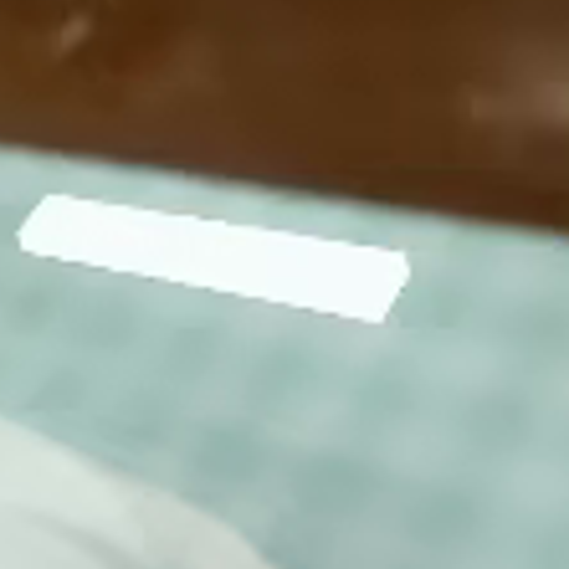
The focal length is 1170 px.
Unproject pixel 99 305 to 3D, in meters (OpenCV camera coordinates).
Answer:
(-0.139, 0.015, 0.882)

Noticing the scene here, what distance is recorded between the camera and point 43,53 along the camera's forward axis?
2.224 metres

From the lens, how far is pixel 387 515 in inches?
27.87

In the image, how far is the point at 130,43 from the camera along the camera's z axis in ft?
7.133

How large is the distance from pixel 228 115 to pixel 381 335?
1216 millimetres

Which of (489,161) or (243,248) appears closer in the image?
(243,248)

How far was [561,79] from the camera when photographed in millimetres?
1824

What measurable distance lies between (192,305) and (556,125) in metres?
1.035

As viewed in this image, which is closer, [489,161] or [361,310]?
[361,310]

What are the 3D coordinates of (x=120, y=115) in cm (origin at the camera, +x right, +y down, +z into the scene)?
(-28.2, -29.1, 203.6)

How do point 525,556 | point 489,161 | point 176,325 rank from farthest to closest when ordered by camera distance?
point 489,161 → point 176,325 → point 525,556

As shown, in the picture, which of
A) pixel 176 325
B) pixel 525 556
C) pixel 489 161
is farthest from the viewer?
pixel 489 161

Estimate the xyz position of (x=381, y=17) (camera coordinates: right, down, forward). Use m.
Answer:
(0.158, -0.441, 2.036)

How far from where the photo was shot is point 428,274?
2.696 feet

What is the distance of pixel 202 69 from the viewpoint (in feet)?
6.784

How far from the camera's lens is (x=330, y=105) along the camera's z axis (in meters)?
1.917

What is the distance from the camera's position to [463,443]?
28.64 inches

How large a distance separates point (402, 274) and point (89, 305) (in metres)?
0.236

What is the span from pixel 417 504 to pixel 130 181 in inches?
15.34

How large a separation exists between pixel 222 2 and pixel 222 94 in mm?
268

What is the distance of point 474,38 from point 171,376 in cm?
126.3

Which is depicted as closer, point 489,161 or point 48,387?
point 48,387

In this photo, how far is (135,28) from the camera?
2204 millimetres
